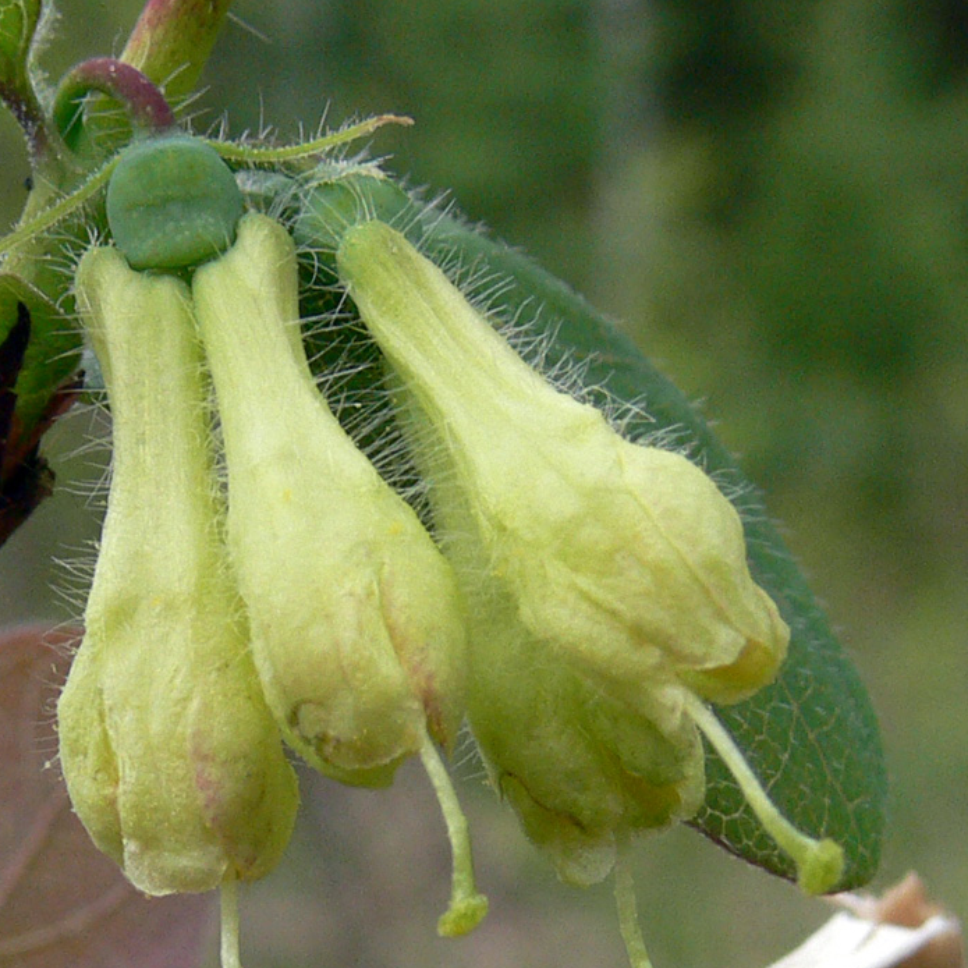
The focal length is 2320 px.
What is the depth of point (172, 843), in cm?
4.7
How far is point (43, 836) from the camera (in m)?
0.068
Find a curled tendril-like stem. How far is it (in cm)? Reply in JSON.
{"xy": [116, 88], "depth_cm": 5.4}
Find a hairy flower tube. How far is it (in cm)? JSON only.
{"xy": [170, 637], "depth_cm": 4.8}
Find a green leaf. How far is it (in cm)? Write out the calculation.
Location: (815, 669)
Endpoints: (392, 184), (876, 864)
Size in the image = sqrt((876 - 392)^2 + (864 - 184)^2) = 835 px
Physical size ≈ 2.1 cm
Depth = focal length * physical size / size in the image = 2320 * 2.1 / 835 = 5.8 cm
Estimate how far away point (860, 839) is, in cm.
5.6
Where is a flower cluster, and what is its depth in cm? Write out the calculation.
Location: (379, 596)
Endpoints: (114, 443), (839, 854)
Size in the image = sqrt((839 - 114)^2 + (854 - 443)^2) = 833 px
Physical size ≈ 1.7 cm
Depth = focal length * physical size / size in the image = 2320 * 1.7 / 833 = 4.7 cm
